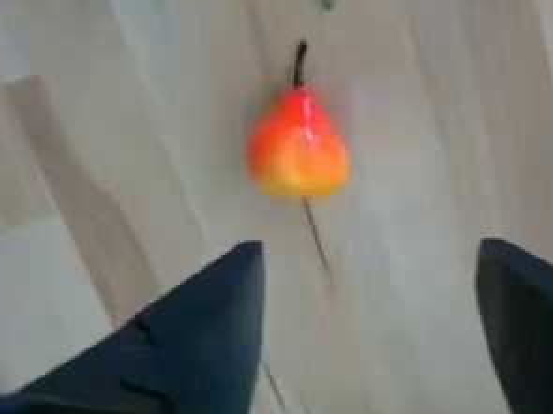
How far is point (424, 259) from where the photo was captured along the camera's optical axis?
0.22 meters

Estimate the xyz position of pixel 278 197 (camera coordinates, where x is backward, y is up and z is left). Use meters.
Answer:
(-0.216, 0.003, -0.001)

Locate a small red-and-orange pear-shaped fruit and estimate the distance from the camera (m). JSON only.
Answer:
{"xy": [298, 147], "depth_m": 0.189}

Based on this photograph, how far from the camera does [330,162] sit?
0.19m

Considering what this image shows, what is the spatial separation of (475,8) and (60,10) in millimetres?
134

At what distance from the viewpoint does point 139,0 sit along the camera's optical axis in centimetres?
19.7

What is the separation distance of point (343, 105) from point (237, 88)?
0.119ft

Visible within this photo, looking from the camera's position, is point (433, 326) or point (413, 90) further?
point (433, 326)

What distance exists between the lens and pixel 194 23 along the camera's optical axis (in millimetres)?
198

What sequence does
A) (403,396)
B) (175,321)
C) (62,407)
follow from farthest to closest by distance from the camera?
(403,396) → (175,321) → (62,407)

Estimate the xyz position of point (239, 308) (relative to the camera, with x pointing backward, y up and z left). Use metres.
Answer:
(-0.083, -0.013, 0.005)

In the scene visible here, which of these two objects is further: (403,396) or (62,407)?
(403,396)

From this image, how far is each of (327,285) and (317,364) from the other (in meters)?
0.03

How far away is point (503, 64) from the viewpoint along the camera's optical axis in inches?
7.81

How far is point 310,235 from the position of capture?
0.721ft

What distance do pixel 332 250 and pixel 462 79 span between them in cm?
7.5

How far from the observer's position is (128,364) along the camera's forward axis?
66 mm

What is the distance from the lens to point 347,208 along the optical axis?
8.51 inches
